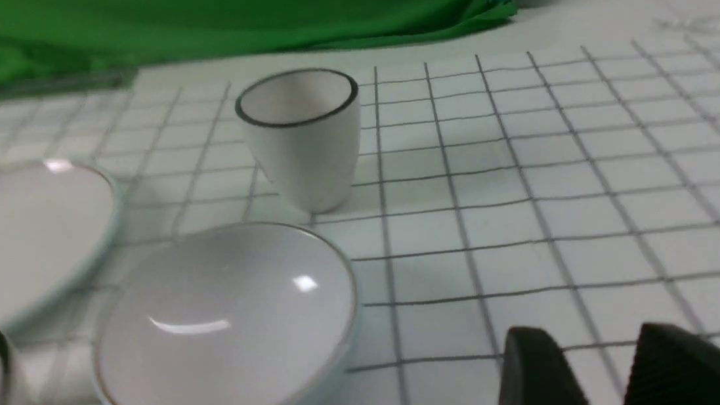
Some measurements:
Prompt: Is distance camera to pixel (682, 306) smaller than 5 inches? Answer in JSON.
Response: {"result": false}

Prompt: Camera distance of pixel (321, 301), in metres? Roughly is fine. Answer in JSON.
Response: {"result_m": 0.32}

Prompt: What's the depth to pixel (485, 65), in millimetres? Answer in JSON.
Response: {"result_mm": 552}

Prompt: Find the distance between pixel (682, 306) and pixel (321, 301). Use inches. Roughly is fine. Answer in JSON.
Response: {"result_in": 7}

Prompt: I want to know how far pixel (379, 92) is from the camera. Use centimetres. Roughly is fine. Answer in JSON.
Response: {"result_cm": 54}

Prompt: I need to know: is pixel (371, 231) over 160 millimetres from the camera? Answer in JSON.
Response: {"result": true}

